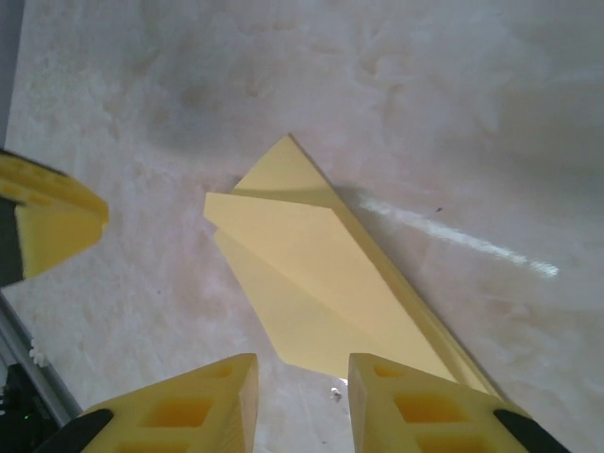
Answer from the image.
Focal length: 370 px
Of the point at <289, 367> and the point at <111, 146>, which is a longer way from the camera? point at <111, 146>
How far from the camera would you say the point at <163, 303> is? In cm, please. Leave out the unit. 30.2
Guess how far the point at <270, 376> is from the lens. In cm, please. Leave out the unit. 23.6
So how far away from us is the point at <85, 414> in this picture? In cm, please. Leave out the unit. 6.4
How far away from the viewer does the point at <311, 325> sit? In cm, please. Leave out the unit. 21.8
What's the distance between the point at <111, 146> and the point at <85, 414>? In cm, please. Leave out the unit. 34.5
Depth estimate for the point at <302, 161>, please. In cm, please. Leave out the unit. 22.4
